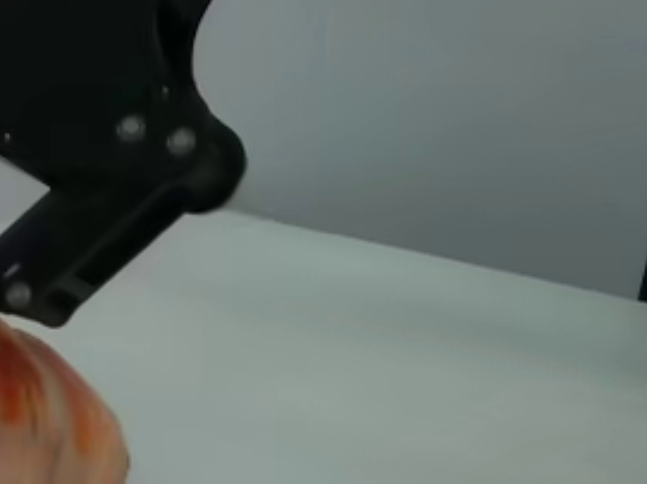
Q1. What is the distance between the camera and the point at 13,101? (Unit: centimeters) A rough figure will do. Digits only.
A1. 27

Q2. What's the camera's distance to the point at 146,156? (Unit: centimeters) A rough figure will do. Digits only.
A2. 26

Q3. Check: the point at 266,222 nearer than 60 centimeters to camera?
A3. no

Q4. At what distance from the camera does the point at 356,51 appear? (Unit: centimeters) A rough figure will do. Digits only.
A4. 97

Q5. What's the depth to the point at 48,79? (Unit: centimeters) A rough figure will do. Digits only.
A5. 26

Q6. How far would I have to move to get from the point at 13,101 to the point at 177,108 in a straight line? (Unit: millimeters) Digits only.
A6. 30

